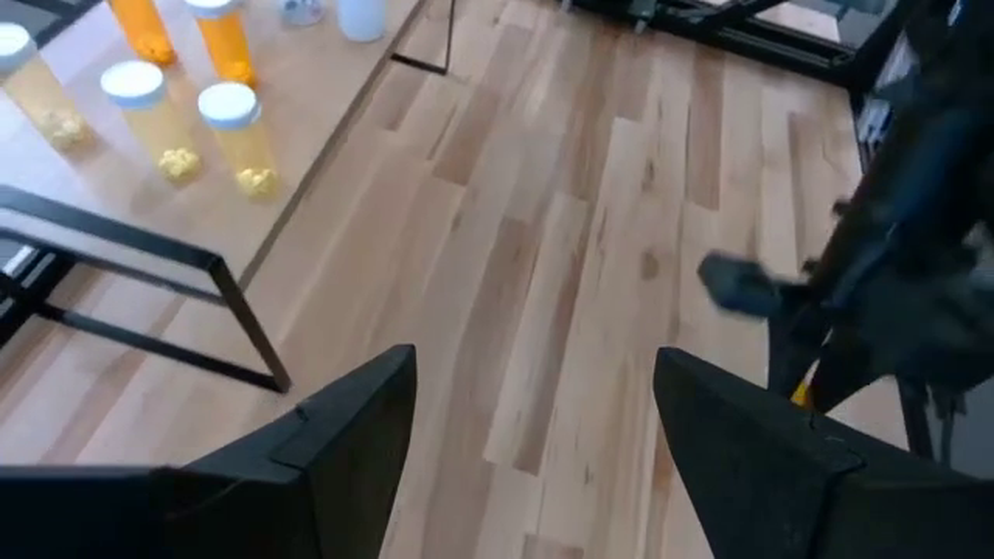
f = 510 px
Query: From the camera, how far is the yellow bottle at pixel (33, 86)? Tell me briefly.
Result: 25.5 cm.
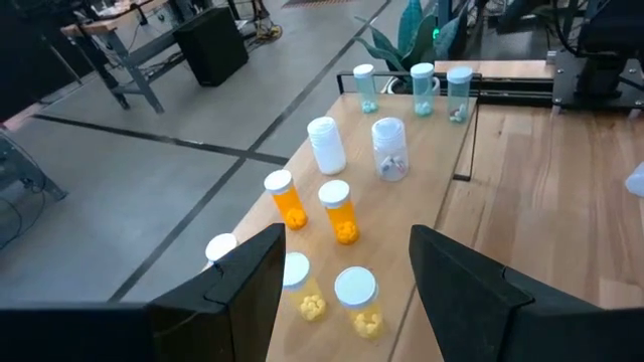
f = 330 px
Query: From the camera, how far is the bottle at pixel (325, 139)? Tell me briefly.
Result: 35.7 cm.
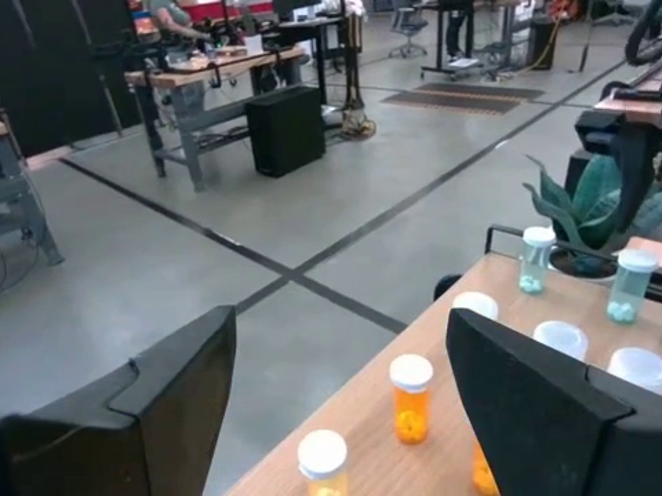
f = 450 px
Query: From the camera, how far is the yellow bottle at pixel (410, 367)? Tell me briefly.
Result: 28.4 cm.
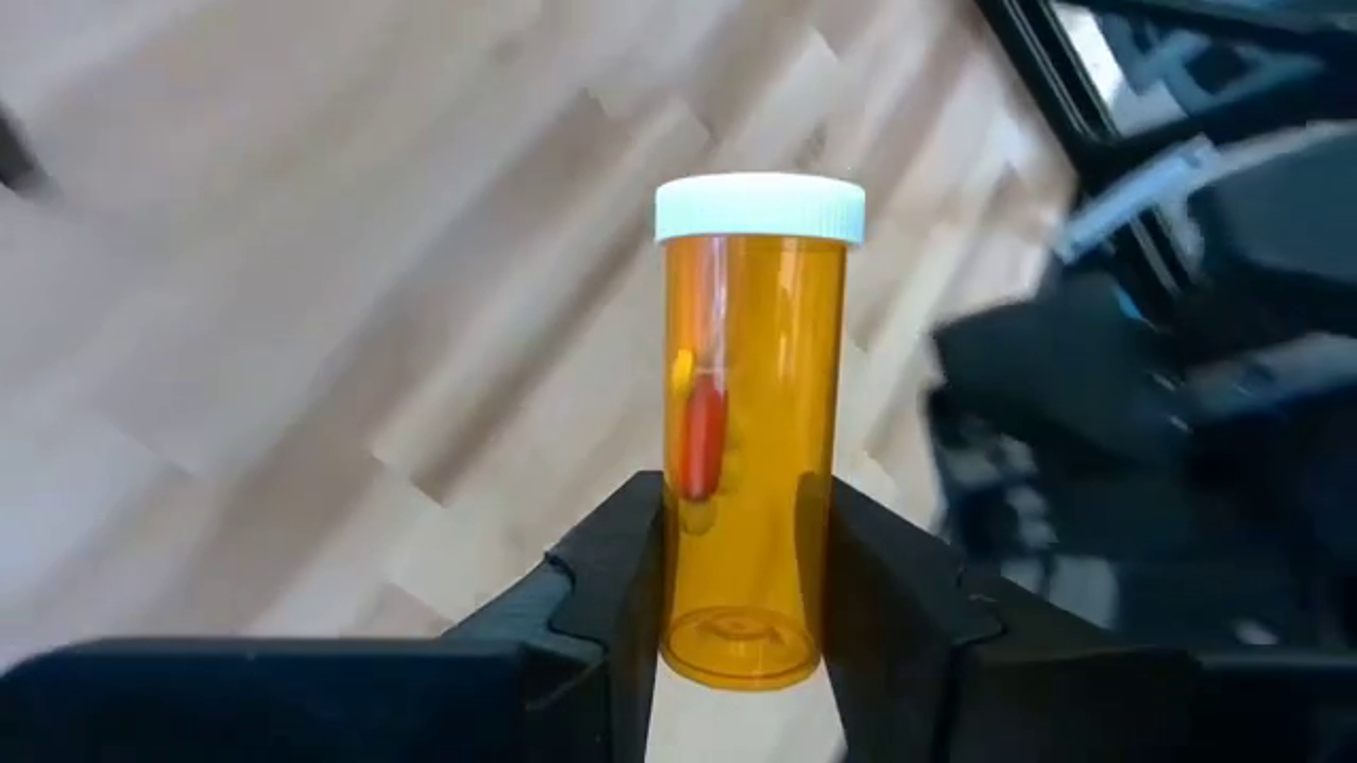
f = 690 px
Query: From the camera, how far is the yellow bottle at pixel (755, 229)? Tell me briefly.
Result: 8.3 cm.
